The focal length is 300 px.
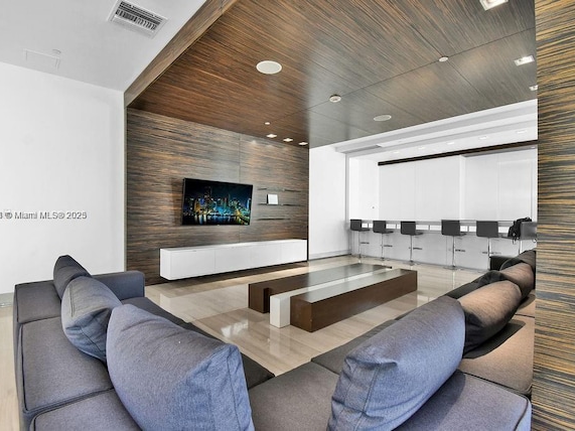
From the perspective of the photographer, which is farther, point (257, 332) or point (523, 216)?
point (523, 216)

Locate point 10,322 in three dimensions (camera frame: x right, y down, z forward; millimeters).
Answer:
(-3018, 1167, 3179)

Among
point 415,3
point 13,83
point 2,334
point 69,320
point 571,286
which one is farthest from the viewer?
point 13,83

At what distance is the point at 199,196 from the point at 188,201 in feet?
0.74

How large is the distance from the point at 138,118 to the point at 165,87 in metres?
1.17

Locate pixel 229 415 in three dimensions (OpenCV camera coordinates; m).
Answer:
(-0.14, 0.48, 0.72)

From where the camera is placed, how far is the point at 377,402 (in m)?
0.77

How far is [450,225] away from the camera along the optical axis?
6.37 meters

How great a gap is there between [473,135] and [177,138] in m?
5.76

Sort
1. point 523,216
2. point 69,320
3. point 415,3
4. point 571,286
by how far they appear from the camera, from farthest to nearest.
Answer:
1. point 523,216
2. point 415,3
3. point 69,320
4. point 571,286

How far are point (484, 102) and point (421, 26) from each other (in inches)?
96.5

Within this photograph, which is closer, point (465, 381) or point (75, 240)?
point (465, 381)

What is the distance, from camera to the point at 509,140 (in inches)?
264

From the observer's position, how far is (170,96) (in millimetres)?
4023

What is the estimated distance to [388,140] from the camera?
7007mm

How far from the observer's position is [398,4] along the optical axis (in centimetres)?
235

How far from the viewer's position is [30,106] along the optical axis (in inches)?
151

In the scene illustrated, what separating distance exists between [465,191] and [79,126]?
852 cm

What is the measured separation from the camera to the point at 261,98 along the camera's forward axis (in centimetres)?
416

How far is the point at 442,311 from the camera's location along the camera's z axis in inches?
44.1

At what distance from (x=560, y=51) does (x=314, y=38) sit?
7.23 feet

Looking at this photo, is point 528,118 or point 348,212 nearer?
point 528,118

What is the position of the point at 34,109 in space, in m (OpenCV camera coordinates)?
(-3.34, -1.40, 3.87)
